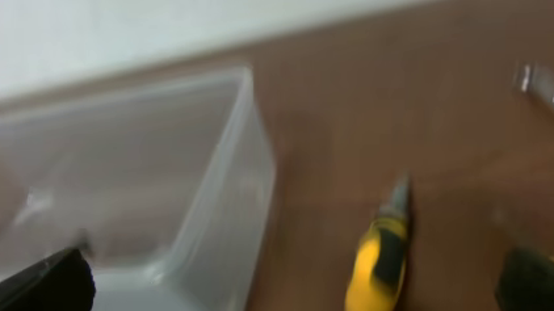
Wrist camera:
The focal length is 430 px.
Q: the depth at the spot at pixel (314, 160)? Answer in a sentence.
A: It's 36.1 centimetres away.
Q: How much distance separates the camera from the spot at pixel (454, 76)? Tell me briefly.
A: Maybe 38.3 centimetres.
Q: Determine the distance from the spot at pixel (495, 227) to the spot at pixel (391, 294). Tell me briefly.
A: Somewhere around 8.4 centimetres.
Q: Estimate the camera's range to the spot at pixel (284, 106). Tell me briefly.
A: Looks like 43.7 centimetres.
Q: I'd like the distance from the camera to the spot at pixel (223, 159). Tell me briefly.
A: About 23.9 centimetres.
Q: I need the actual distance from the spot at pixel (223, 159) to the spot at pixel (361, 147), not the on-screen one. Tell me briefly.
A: About 15.3 centimetres apart.
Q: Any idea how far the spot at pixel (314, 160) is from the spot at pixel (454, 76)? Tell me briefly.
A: Roughly 15.4 centimetres in a straight line.
